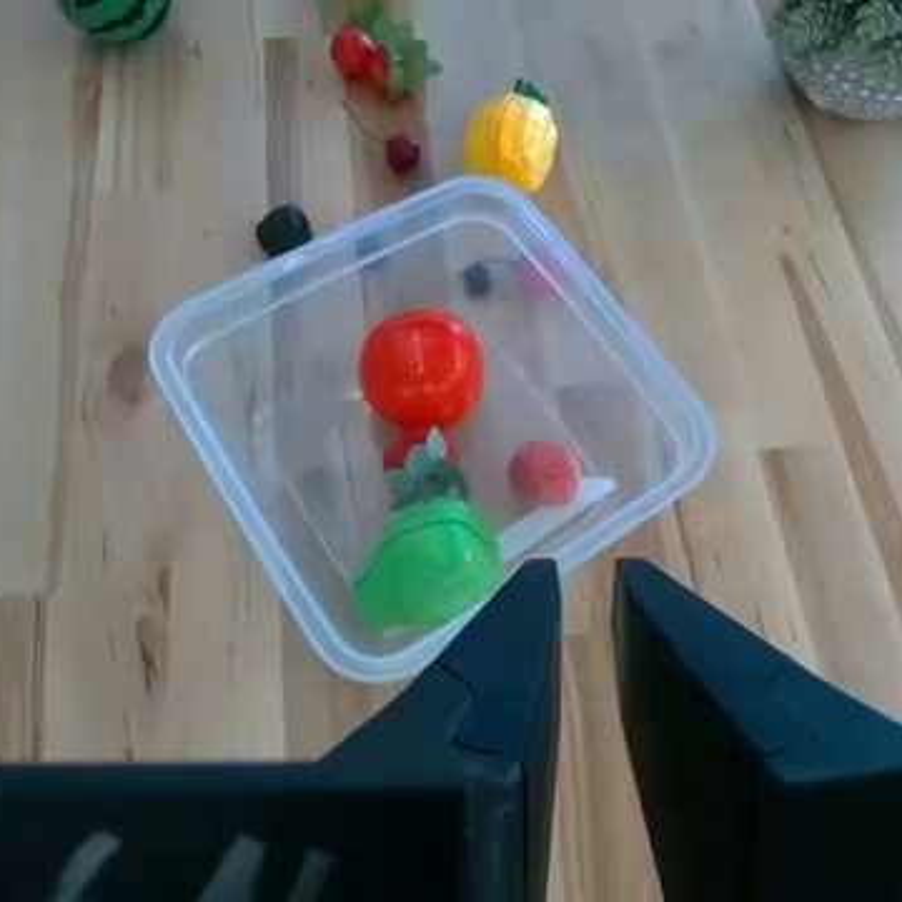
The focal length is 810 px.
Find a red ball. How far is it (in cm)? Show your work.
Position in the image: (544, 467)
Opposite edges: (509, 473), (580, 473)
Apparent size = 580 - 509 = 71 px
Physical size ≈ 3.2 cm
Depth = focal length × physical size / apparent size = 810 × 3.2 / 71 = 36.5 cm
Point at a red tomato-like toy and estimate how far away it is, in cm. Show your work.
Position in the image: (422, 349)
Opposite edges: (359, 370), (482, 370)
Apparent size = 482 - 359 = 123 px
Physical size ≈ 5.2 cm
Depth = focal length × physical size / apparent size = 810 × 5.2 / 123 = 34.2 cm
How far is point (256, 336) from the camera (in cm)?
38.4
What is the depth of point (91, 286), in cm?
38.7
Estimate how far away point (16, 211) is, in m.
0.399
